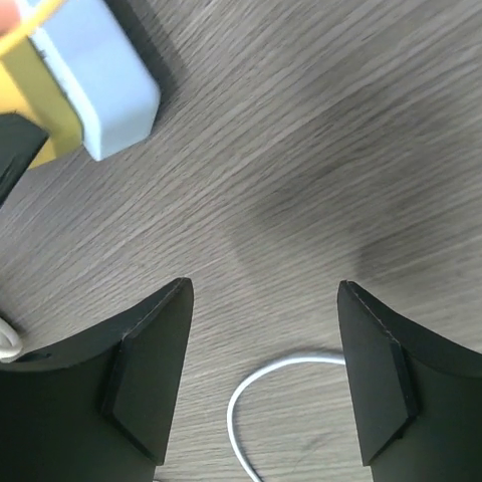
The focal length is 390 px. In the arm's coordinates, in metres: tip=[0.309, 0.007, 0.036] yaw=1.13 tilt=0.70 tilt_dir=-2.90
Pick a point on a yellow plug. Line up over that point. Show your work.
Yellow plug: at (15, 84)
Where the gripper would land: (290, 265)
Offset right in the picture ~ -0.075 m
Offset up in the picture ~ 0.073 m
Picture right, in the arm's axes = (cos(yaw), sin(yaw)) = (cos(1.13), sin(1.13)) = (0.427, 0.904)
Picture up, in the arm's axes = (-sin(yaw), cos(yaw)) = (-0.904, 0.427)
Move = offset right * picture right + offset up * picture up = -0.075 * (0.427, 0.904) + 0.073 * (-0.904, 0.427) = (-0.098, -0.037) m
Goal = tip + move = (0.309, 0.007) + (-0.098, -0.037) = (0.211, -0.030) m
Length of the move = sqrt((-0.098)**2 + (-0.037)**2) = 0.105 m
Lined up already (within 0.02 m)? 0.105 >= 0.02, so no
